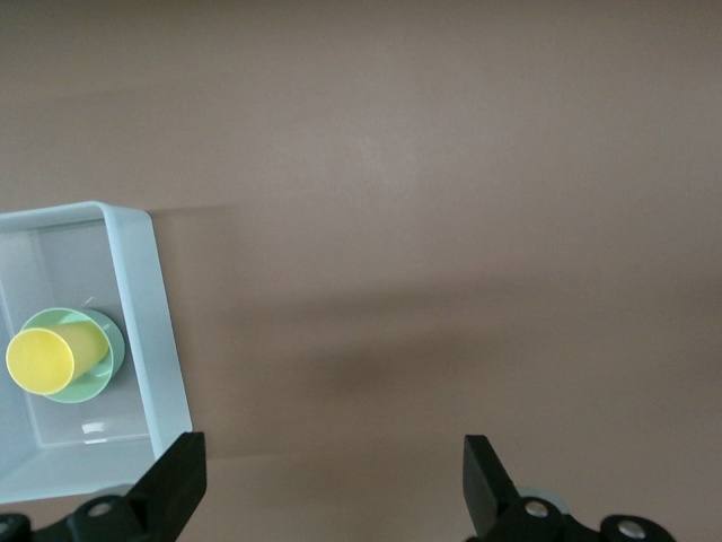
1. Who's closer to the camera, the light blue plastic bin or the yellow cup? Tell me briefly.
The yellow cup is closer.
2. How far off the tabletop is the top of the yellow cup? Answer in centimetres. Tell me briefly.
It reaches 10.4 cm.
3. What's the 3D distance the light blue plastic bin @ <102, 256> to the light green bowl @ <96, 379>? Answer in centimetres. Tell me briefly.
It's about 15.5 cm.
